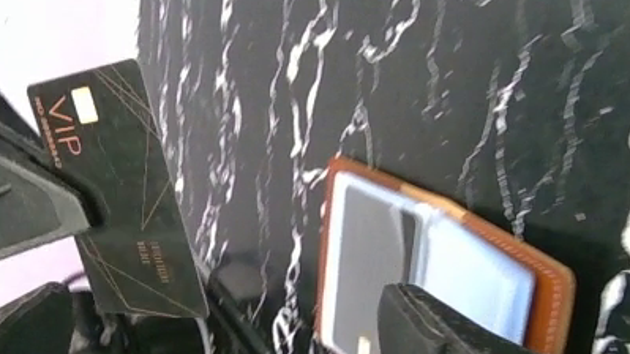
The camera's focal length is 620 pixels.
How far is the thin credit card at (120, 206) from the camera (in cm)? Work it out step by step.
True span ~ 8.4 cm
Edge pixels: (81, 72), (153, 315)
Apparent span = sqrt((153 - 81)**2 + (315 - 72)**2) = 253 px
Depth = focal length * true span / apparent span = 620 * 8.4 / 253 = 20.6 cm
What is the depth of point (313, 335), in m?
0.364
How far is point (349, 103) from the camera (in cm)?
30.7
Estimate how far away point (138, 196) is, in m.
0.200
